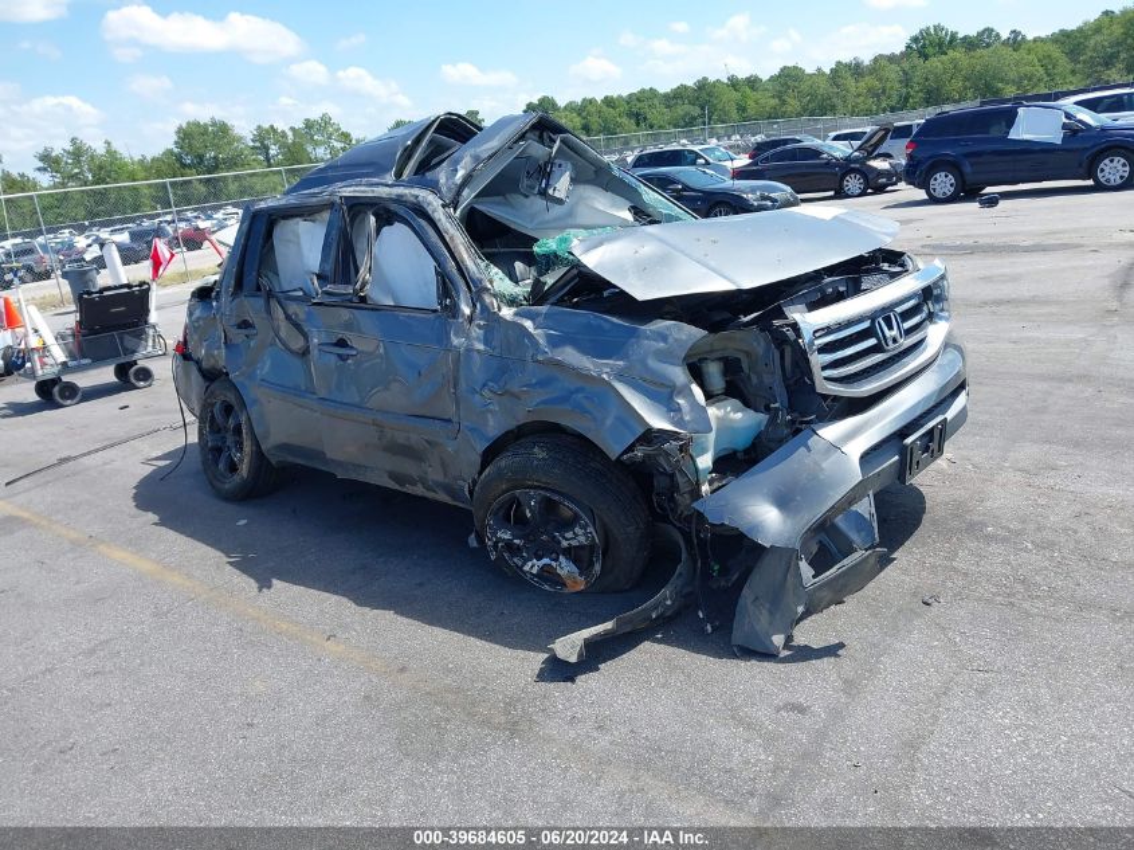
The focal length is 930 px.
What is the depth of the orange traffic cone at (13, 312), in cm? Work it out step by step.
Endpoints: (6, 294), (12, 329)
Physical size ≈ 38.8 cm
Size in the image = √((12 - 6)² + (329 - 294)²) = 36 px
Distance = focal length × physical size / size in the image = 930 × 38.8 / 36 = 1002.3 cm
